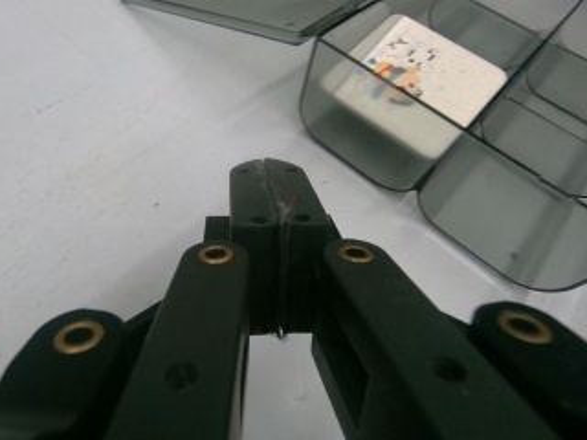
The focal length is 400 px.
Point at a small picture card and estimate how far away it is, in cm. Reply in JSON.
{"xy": [430, 70], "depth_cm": 16.8}
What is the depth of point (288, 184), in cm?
10.1
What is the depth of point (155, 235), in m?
0.144
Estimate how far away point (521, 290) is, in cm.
15.0
